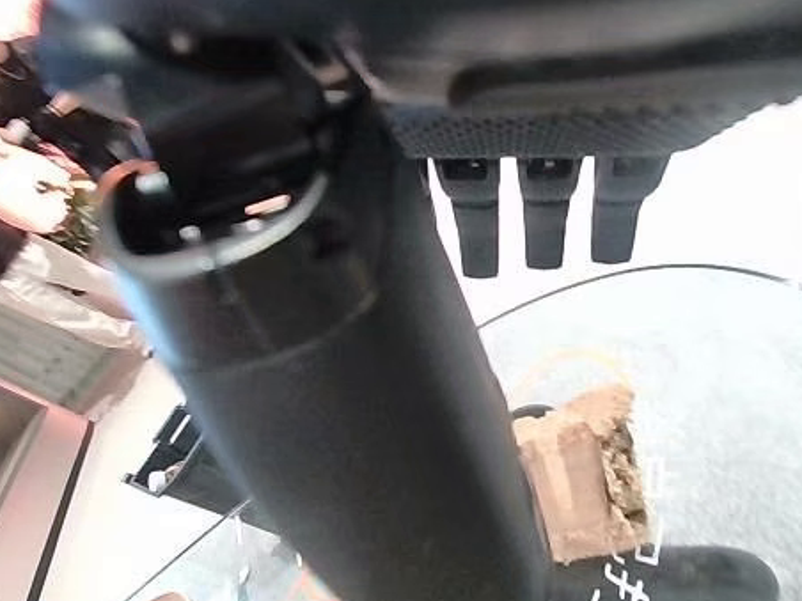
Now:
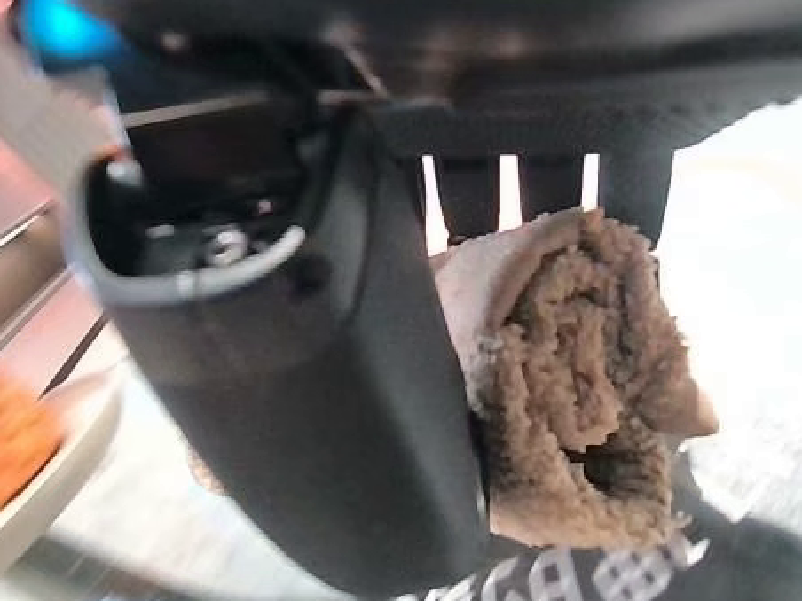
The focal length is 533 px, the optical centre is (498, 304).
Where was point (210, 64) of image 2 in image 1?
on the gripper
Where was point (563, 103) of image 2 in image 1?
on the gripper
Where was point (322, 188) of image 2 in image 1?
on the gripper
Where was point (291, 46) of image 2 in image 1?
on the gripper
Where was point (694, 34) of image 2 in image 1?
on the gripper
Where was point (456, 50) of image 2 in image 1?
on the gripper
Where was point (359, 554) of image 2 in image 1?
on the gripper
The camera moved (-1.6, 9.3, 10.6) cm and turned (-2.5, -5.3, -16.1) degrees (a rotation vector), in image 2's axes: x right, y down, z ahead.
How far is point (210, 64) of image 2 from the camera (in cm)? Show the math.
In image 1: it moves with the camera, so can't triangulate
Estimated depth ≈ 5.4 cm
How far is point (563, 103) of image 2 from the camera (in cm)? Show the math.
In image 1: it moves with the camera, so can't triangulate
Estimated depth ≈ 6.0 cm
